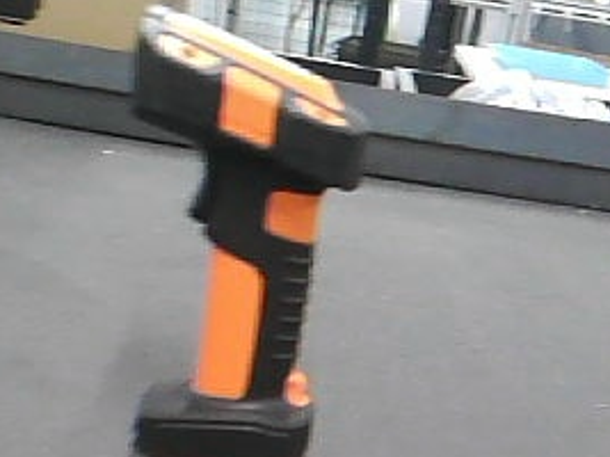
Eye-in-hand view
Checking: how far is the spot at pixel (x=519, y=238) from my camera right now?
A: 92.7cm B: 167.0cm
A
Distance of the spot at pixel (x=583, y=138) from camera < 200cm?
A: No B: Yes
B
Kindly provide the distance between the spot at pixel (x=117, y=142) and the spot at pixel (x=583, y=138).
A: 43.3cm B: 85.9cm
A
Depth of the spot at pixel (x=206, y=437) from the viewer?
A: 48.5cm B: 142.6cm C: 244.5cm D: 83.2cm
A
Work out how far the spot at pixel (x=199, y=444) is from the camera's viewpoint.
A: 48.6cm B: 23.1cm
A
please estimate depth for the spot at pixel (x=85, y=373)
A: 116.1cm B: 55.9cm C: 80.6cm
B
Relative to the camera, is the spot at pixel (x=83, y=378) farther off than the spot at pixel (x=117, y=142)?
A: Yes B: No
B
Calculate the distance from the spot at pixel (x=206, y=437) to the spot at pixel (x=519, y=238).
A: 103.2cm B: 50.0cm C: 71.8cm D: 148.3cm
B
